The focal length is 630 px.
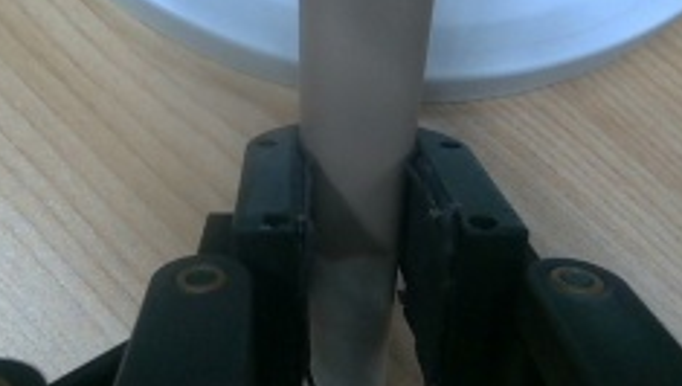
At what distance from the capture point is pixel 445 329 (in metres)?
0.080

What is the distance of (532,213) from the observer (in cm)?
13.7

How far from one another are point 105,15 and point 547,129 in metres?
0.101

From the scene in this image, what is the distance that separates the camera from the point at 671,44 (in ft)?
0.490

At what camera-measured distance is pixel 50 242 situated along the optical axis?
0.407ft

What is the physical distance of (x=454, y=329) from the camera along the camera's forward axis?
0.263 feet

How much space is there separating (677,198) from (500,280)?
8.4cm

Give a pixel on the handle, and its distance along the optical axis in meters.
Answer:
(370,24), 0.075 meters

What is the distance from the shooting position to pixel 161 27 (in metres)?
0.133

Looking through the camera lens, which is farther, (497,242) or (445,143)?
(445,143)

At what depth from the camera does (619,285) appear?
0.073 m

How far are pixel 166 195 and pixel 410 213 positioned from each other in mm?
58

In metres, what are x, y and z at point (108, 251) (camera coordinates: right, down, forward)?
(-0.047, 0.012, 0.125)

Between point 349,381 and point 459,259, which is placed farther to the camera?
point 349,381

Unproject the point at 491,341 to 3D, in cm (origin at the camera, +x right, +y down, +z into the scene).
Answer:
(1.8, 1.8, 8.1)

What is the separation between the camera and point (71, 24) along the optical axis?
0.134 metres

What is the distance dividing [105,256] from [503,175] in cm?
8.5

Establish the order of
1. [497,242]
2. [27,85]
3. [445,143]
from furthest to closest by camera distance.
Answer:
[27,85], [445,143], [497,242]
